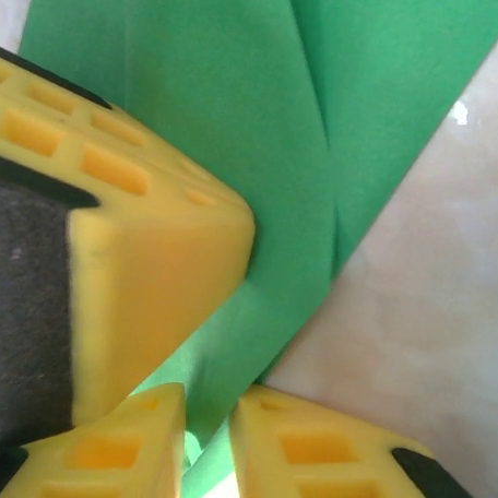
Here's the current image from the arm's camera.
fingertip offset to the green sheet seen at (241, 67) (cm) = right 0; up 7; forward 1
